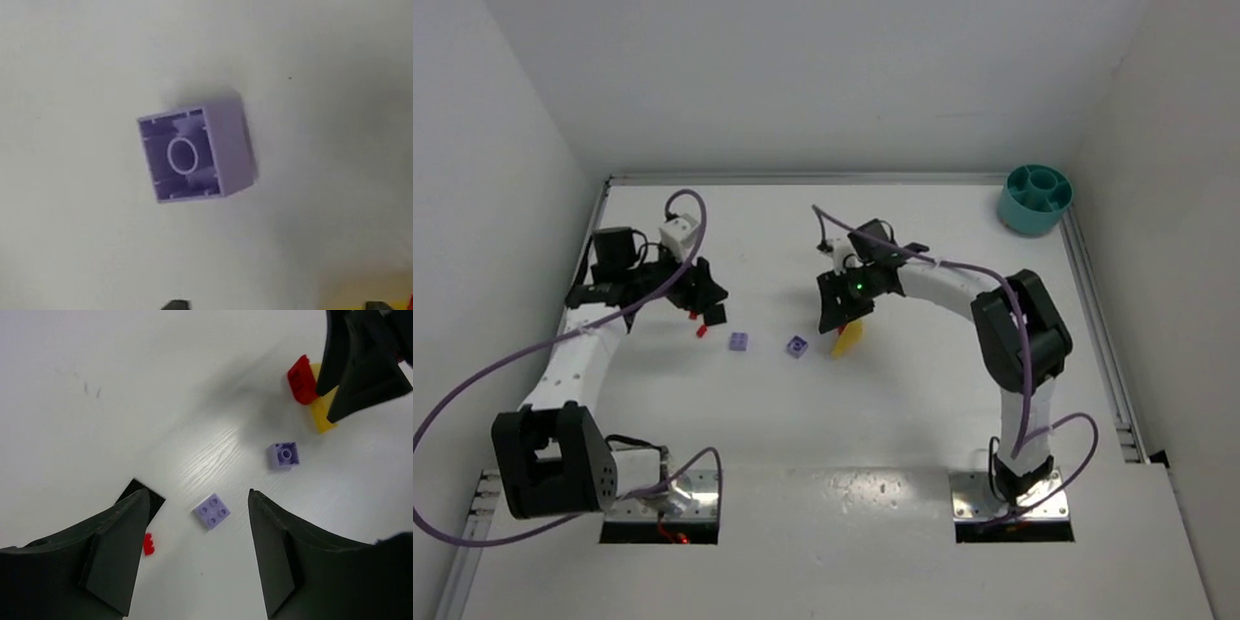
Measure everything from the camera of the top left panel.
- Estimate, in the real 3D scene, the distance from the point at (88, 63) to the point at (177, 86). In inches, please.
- around 1.8 in
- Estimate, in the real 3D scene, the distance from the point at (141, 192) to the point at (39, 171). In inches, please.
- around 2.6 in
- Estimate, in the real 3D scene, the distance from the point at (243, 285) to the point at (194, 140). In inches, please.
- around 2.5 in
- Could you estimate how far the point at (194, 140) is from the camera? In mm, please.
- around 196 mm
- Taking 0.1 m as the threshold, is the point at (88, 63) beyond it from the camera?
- yes
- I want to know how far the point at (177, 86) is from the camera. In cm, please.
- around 22.1 cm
